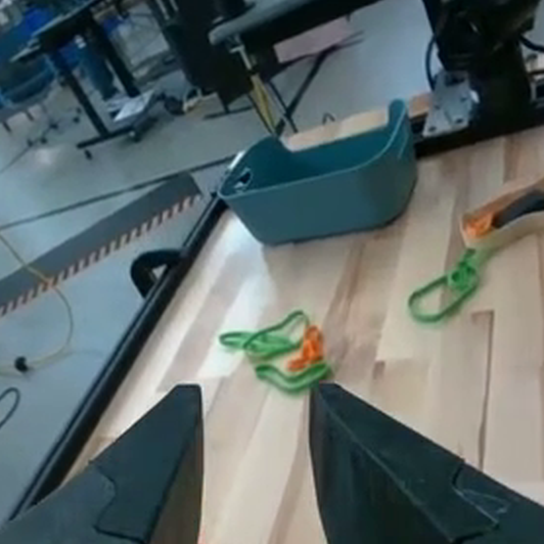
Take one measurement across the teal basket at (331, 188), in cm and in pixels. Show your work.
Actual span ≈ 19.4 cm
Edge pixels: (232, 208), (412, 157)
Apparent span = √((412 − 232)² + (208 − 157)²) = 187 px
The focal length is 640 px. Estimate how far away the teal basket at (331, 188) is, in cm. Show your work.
Depth = focal length × actual span / apparent span = 640 × 19.4 / 187 = 66.4 cm
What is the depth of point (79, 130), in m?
5.50
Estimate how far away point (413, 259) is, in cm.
58.2
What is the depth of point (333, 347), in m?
0.54
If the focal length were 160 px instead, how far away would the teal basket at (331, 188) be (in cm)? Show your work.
Depth = focal length × actual span / apparent span = 160 × 19.4 / 187 = 16.6 cm
